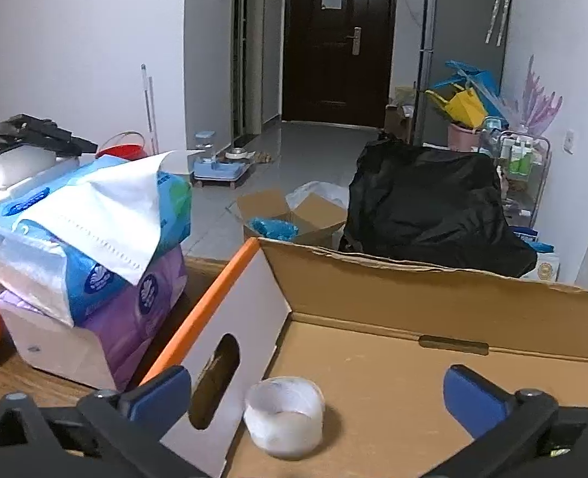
Input: How far apart are the surface at (97, 171) and the surface at (211, 412) in real space, point to point?
a: 4 inches
b: 2 inches
c: 14 inches
d: 7 inches
Output: d
Input: Give me the depth of the surface at (364, 446).
a: 5 inches
b: 15 inches
c: 9 inches
Output: c
Input: depth of the surface at (126, 291)
a: 7 inches
b: 10 inches
Output: b
Input: Please report the distance between the lens and the surface at (468, 273).
a: 5 inches
b: 11 inches
Output: b
